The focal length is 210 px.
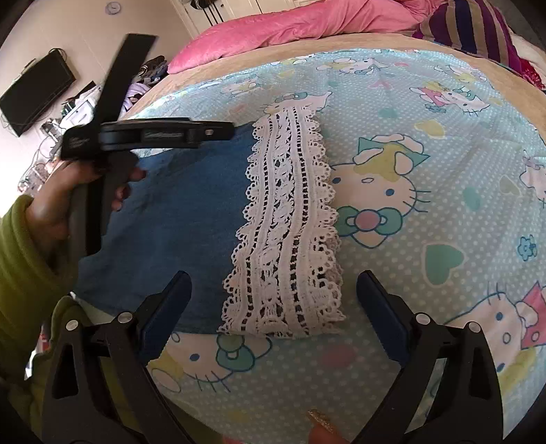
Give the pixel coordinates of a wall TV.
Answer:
(33,89)

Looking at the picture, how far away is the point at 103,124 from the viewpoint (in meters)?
0.11

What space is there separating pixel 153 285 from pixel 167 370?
72 millimetres

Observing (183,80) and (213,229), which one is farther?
(183,80)

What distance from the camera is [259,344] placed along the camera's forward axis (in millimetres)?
107

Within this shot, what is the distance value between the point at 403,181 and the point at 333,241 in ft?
0.26

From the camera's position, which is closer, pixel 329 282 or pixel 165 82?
pixel 329 282

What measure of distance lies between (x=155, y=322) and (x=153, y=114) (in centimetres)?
69.3

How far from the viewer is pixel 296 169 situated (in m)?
0.15

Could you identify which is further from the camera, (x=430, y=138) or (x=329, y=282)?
(x=430, y=138)

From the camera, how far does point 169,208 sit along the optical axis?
19.7cm

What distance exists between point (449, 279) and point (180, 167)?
0.27 metres

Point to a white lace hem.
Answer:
[290, 231]

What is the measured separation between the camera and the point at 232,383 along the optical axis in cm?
9.7

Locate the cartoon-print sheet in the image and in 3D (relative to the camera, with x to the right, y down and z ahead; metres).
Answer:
(429, 169), at (0.122, -0.040, 0.131)

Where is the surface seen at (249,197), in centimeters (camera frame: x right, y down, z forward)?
(-1.8, -1.9, 16.3)

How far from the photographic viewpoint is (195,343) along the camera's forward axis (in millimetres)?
119

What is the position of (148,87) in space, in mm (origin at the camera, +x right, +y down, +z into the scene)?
(-1229, -1316, 1537)

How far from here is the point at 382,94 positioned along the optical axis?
0.20 m

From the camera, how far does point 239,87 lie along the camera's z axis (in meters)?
0.37
